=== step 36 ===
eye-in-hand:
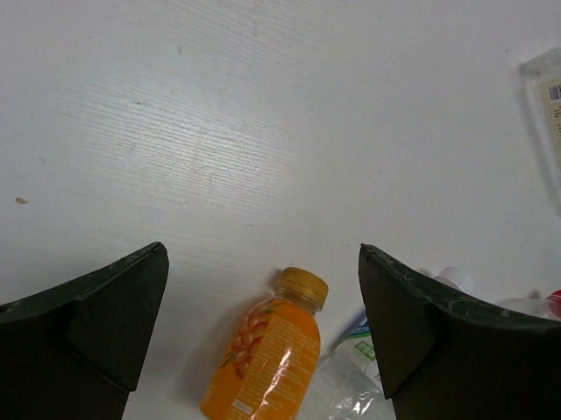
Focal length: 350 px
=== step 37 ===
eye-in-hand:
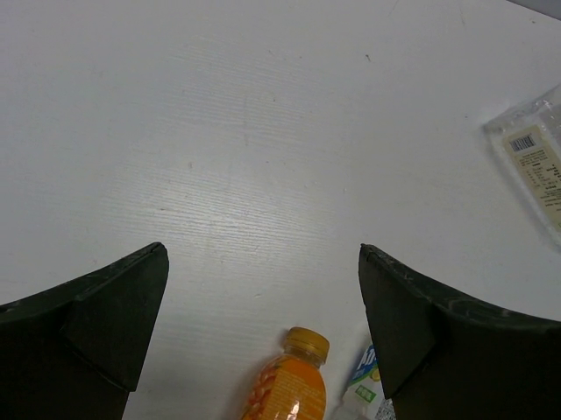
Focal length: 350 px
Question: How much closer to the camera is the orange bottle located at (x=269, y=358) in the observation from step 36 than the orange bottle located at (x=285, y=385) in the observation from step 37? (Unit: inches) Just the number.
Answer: 2.0

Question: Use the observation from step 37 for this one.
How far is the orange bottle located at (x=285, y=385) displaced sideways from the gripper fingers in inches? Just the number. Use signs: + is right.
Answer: 0.6

